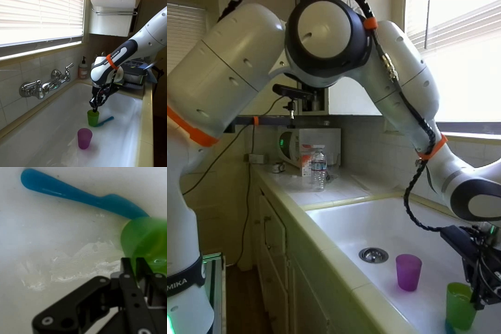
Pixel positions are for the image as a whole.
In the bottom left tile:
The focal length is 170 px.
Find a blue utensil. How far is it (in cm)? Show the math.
Position in the image: (90, 198)
Endpoints: (20, 176), (148, 215)
Apparent size = sqrt((148 - 20)^2 + (215 - 176)^2) = 134 px
Real size ≈ 16.2 cm
Depth = focal length * real size / apparent size = 170 * 16.2 / 134 = 20.6 cm
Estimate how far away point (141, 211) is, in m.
0.23
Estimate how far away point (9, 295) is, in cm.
23.4
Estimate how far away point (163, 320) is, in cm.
8.6
